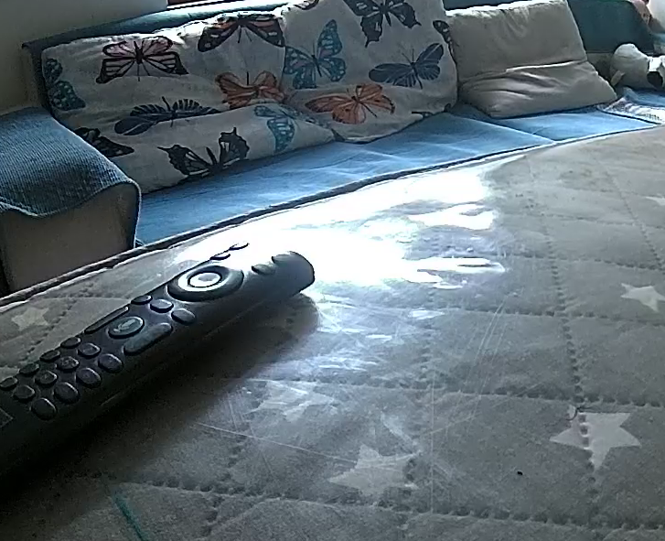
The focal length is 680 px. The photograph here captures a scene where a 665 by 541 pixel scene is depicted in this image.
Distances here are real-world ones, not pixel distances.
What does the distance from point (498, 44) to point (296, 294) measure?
73.54 inches

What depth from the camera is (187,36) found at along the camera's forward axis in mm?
1493

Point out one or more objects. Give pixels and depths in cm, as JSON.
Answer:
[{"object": "black remote", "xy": [112, 365], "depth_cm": 20.5}]

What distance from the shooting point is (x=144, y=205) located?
4.199 ft

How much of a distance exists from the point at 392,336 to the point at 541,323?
56 mm

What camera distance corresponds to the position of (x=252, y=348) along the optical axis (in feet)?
0.786

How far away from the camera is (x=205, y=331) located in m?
0.230

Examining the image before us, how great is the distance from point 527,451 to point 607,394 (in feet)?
0.132

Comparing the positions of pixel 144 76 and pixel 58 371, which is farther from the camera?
pixel 144 76

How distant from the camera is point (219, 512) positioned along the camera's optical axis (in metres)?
0.169

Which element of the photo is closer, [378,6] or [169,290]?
[169,290]

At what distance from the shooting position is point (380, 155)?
1.470 meters

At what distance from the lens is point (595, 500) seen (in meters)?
0.162

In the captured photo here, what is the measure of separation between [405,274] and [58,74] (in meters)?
1.377

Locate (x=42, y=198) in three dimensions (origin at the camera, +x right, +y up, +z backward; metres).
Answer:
(-0.407, 0.116, -0.903)

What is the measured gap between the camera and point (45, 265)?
909 millimetres

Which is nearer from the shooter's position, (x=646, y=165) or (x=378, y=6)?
(x=646, y=165)

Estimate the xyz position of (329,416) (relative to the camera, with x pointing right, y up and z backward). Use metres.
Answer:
(-0.001, -0.043, -0.202)
